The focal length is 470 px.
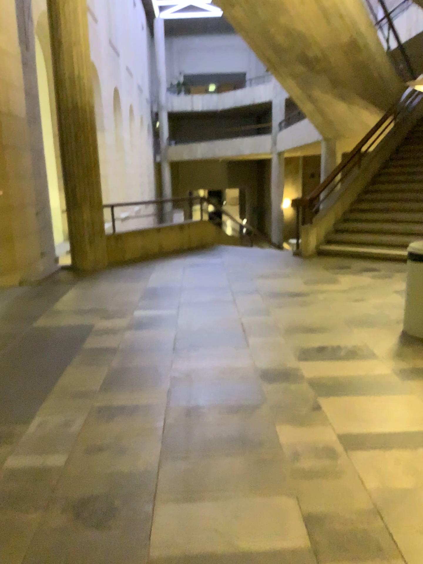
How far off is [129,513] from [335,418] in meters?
1.25

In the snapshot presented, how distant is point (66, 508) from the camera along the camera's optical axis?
1.96 metres

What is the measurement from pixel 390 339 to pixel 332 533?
2333 mm

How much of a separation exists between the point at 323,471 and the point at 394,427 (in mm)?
590

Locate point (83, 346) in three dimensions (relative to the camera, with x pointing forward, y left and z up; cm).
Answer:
(388, 105, -58)

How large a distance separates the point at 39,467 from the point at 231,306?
9.52 ft

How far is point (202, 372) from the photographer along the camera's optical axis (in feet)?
10.8

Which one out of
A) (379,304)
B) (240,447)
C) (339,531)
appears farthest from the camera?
(379,304)

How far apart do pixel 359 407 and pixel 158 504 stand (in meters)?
1.34

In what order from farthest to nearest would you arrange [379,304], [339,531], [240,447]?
[379,304] → [240,447] → [339,531]

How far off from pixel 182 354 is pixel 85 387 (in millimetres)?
819

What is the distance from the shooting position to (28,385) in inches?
125

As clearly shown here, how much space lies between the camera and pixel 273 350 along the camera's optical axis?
3684 mm

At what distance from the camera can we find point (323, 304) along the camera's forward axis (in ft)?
16.2

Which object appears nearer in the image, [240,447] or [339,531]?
[339,531]

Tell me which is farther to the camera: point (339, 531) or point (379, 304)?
point (379, 304)

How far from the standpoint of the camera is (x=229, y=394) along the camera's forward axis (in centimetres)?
295

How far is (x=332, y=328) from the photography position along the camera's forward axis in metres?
4.17

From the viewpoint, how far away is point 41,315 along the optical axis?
4.74m

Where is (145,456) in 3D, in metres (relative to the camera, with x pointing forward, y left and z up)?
(2.32, 0.32, -0.89)

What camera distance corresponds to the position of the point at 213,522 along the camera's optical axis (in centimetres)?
186

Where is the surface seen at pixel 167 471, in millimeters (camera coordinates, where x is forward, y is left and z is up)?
(2191, 202, -915)
